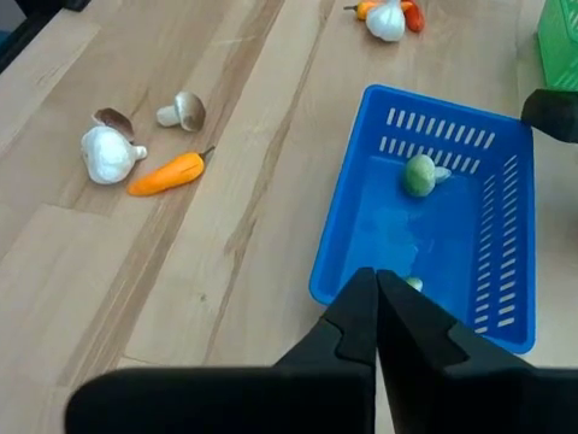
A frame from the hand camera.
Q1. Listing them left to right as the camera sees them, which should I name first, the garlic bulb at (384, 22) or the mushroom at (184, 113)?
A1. the mushroom

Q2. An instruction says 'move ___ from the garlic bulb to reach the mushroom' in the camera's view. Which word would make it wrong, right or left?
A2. right

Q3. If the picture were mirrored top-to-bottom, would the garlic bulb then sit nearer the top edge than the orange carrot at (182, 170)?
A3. no

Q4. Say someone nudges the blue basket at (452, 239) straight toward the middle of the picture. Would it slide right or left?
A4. left

